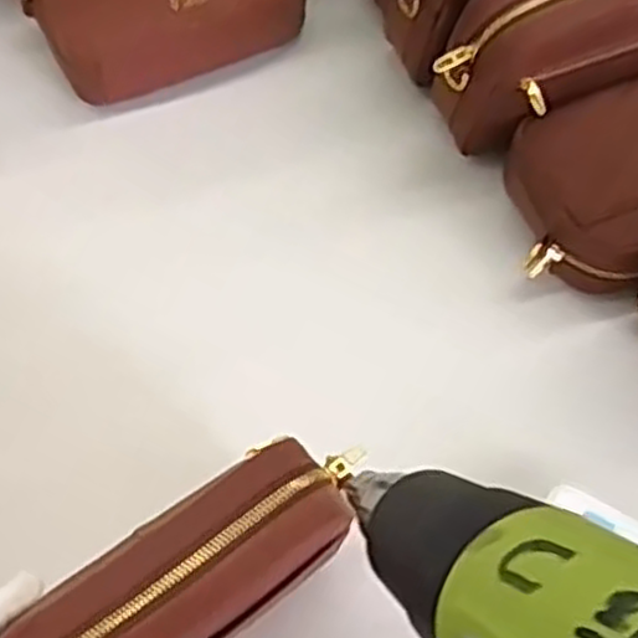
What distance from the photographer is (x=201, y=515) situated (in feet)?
1.375

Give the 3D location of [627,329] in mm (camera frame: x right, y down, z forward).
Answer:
(201, 8, 608)

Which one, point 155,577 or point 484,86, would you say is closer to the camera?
point 155,577

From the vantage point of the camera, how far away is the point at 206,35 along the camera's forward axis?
656mm

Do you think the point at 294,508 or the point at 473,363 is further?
the point at 473,363

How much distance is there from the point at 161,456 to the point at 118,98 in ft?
0.888

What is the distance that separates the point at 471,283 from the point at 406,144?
0.384 ft

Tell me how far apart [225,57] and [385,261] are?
199mm

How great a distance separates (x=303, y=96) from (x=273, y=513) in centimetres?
36.3

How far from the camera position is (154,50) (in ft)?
2.116

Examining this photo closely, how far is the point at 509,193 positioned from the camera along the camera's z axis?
2.112ft

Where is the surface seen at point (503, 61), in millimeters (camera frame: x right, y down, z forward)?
(111, -155, 575)

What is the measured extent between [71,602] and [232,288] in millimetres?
272

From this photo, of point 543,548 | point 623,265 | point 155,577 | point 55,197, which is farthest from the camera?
point 55,197

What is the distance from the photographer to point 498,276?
61.6 cm

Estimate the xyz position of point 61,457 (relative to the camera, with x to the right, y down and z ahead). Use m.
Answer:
(-0.168, 0.090, 0.565)

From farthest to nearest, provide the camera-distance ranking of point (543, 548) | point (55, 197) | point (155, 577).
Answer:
1. point (55, 197)
2. point (155, 577)
3. point (543, 548)

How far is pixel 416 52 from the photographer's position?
0.641 meters

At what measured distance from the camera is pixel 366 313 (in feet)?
2.005

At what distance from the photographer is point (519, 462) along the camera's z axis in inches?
21.98

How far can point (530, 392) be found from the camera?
575mm

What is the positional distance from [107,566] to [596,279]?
0.368m

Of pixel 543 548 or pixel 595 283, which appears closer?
pixel 543 548
